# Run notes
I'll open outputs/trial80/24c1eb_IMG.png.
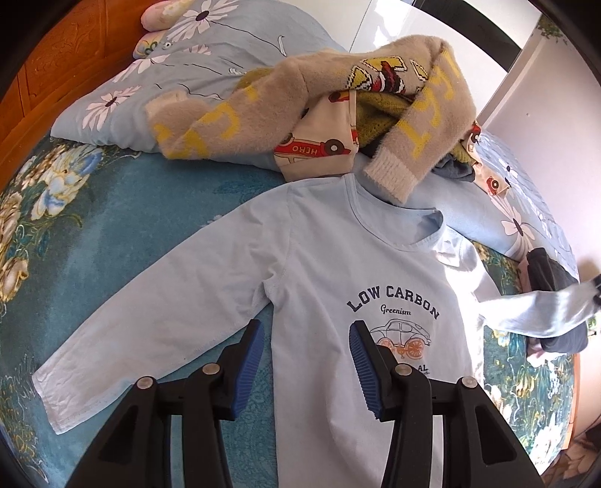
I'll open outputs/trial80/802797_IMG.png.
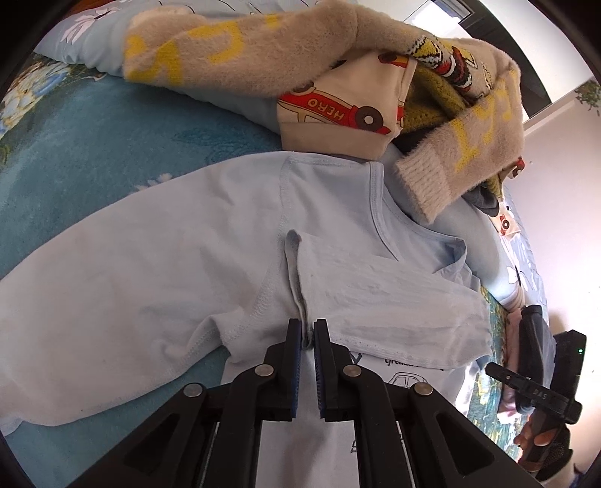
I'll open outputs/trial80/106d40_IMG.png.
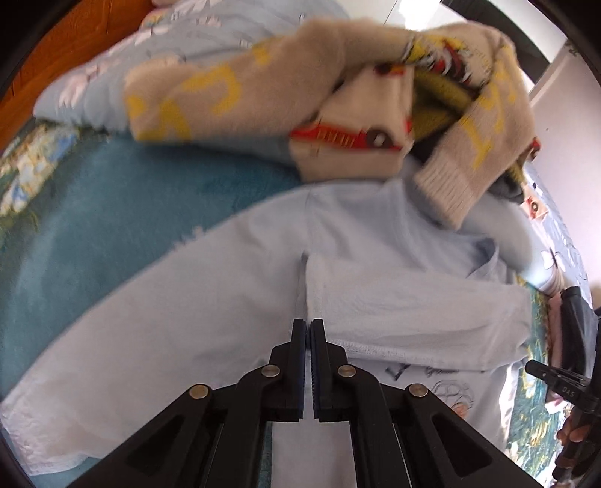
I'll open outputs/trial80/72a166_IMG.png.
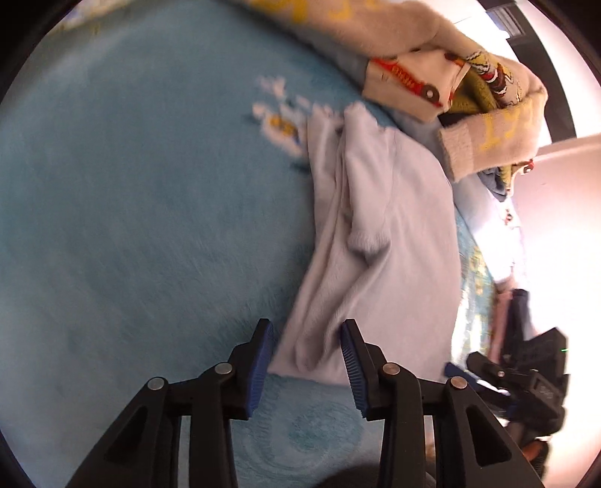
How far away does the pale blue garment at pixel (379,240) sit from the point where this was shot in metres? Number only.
0.149
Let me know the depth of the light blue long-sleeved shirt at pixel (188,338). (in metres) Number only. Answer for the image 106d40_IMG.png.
0.134
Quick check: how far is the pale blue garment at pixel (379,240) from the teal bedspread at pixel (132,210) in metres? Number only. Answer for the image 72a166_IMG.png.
0.166
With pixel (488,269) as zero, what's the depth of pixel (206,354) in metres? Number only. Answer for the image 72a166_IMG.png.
-0.275
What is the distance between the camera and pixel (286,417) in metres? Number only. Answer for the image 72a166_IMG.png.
0.145
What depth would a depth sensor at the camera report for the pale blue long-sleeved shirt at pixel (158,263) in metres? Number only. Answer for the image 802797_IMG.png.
0.122
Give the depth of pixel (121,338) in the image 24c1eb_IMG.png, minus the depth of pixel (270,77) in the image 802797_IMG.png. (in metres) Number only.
0.033
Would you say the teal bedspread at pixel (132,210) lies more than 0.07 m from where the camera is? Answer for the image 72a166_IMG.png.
Yes.
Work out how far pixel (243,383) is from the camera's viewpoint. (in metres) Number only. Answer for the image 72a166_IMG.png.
0.071
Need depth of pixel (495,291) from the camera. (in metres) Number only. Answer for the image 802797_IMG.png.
0.328
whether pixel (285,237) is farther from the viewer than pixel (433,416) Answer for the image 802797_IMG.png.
Yes.
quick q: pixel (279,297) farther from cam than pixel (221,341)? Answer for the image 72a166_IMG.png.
Yes.
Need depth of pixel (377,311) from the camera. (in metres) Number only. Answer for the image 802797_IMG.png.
0.179
